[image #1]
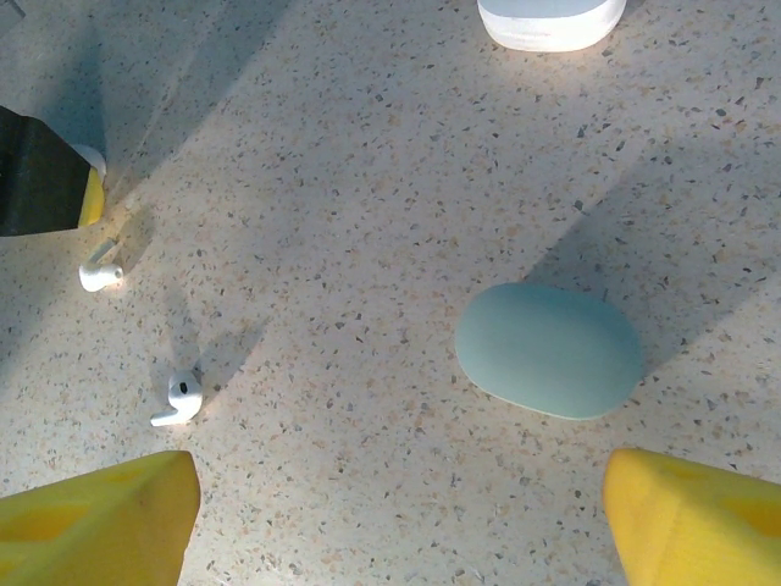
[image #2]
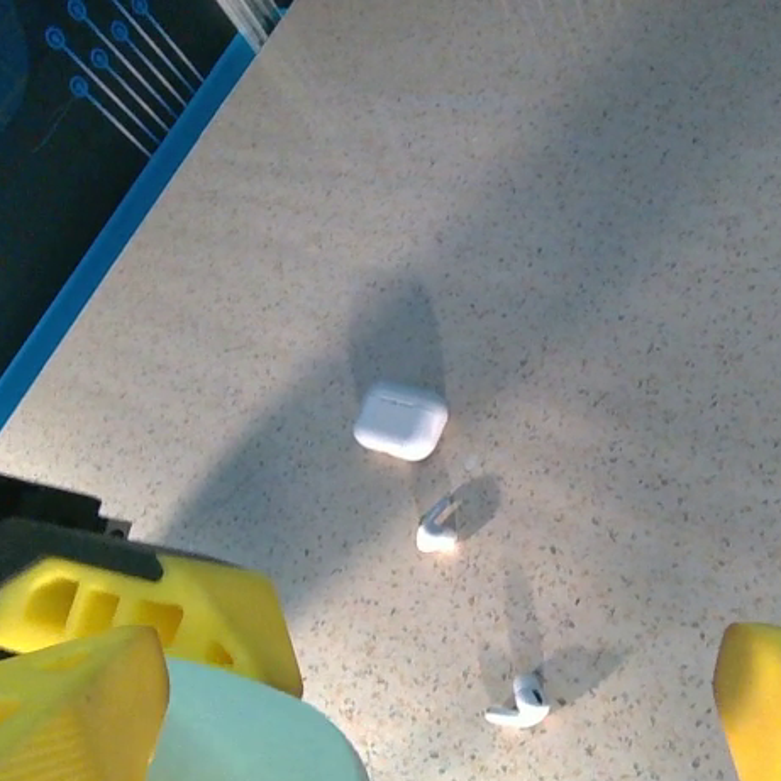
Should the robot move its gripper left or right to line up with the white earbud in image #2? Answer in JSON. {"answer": "right"}
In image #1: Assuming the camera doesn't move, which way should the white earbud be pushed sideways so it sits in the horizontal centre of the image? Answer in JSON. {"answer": "right"}
